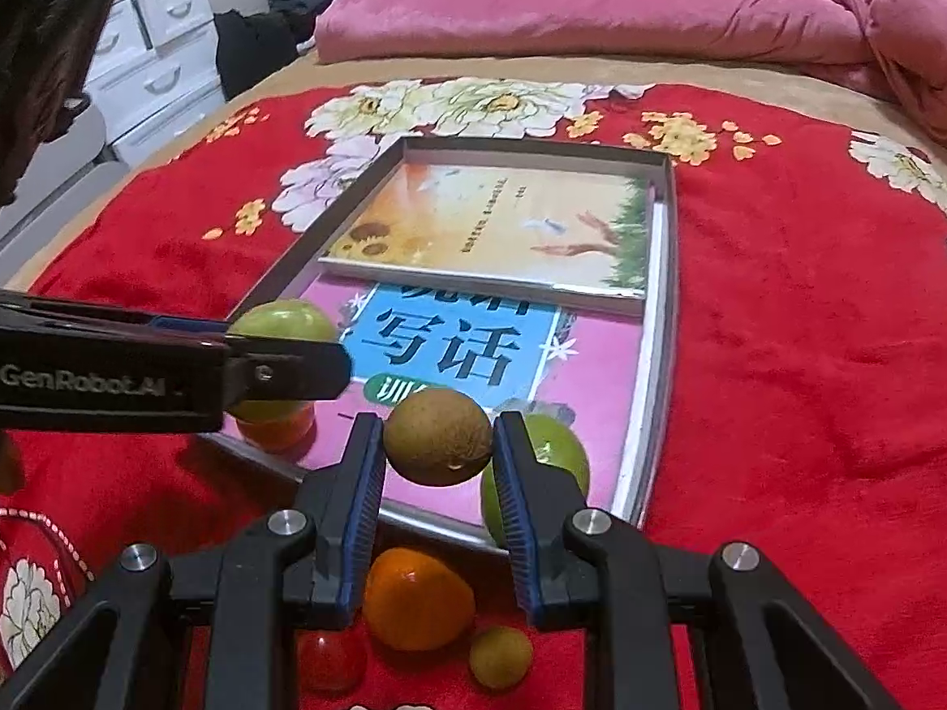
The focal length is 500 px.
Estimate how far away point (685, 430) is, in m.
0.199
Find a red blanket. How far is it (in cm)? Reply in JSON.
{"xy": [841, 325], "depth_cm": 21.0}
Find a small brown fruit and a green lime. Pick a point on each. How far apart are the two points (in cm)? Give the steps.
Small brown fruit: pixel (436, 435), depth ≈ 10.8 cm
Green lime: pixel (557, 446), depth ≈ 16.6 cm
Offset across the image ≈ 4.7 cm
Depth offset = 16.6 - 10.8 = 5.8 cm
Straight-line distance = √(offset across the image² + depth offset²) = √(4.7² + 5.8²) = 7.5 cm
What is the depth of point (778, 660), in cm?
4.5
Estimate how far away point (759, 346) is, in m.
0.216
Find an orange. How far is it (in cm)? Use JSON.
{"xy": [417, 608], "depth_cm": 14.6}
